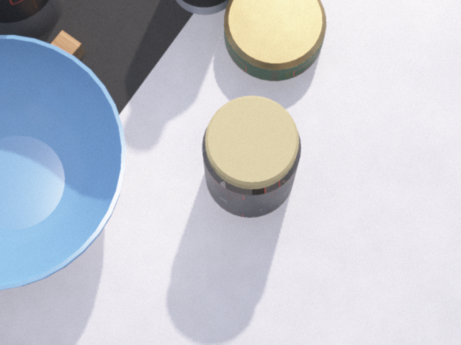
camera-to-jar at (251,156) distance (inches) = 25.1
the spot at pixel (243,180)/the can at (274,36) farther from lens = can at (274,36)
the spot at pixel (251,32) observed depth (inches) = 29.0
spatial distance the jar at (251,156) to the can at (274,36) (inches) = 5.6
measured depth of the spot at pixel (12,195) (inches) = 28.9
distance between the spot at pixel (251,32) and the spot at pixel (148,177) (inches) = 5.8
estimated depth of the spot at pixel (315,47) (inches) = 29.0
